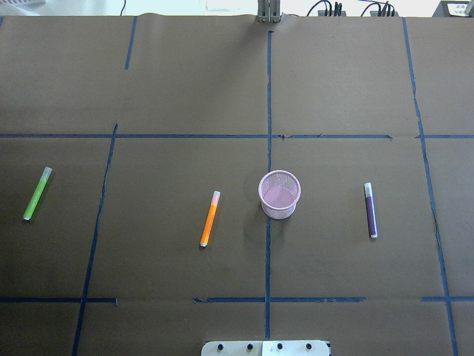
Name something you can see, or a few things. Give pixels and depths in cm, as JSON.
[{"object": "aluminium frame post", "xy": [269, 11], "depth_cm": 98.8}]
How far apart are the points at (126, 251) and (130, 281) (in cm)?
6.8
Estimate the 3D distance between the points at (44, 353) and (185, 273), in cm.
31.9
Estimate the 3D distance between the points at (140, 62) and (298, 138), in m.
0.499
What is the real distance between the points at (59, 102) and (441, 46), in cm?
108.6
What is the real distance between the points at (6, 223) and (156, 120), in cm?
42.3
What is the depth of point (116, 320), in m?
0.739
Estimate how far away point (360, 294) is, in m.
0.763
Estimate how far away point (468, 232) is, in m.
0.817
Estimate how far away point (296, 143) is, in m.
0.898
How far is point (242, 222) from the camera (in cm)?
81.8
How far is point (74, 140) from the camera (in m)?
0.893
